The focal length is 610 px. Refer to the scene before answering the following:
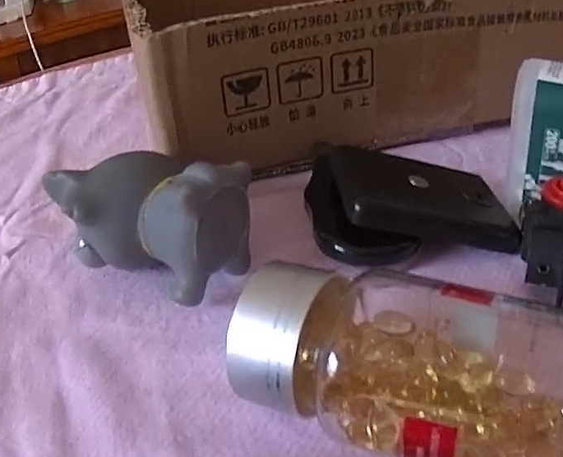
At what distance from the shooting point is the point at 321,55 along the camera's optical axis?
10.03 inches

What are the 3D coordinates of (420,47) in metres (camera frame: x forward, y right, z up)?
(0.267, 0.060, 0.084)

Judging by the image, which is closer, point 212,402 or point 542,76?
point 212,402

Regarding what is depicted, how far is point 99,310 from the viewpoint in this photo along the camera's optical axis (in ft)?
0.707

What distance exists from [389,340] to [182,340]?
0.269 ft

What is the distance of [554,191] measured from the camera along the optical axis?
0.657 feet

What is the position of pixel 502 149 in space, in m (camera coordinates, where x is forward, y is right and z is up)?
(0.284, 0.106, 0.041)

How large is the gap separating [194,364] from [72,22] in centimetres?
85.9

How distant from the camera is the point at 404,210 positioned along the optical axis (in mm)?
205

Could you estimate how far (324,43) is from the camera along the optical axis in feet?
0.827

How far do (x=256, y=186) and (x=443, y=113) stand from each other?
9.9cm

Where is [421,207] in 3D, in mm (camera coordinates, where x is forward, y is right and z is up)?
(208, 48, 8)

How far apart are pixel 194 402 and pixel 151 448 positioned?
0.019 metres

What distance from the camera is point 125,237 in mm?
208

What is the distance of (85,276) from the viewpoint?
23.3 cm

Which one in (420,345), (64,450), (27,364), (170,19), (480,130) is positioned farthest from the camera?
(170,19)

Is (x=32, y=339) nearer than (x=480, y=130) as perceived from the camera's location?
Yes

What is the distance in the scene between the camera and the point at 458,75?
0.918 feet

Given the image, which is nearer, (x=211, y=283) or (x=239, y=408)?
(x=239, y=408)

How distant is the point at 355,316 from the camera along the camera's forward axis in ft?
0.477

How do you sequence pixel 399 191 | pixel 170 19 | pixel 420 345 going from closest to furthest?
pixel 420 345 < pixel 399 191 < pixel 170 19

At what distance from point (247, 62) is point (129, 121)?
0.135 metres

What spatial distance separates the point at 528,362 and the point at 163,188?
0.416 feet
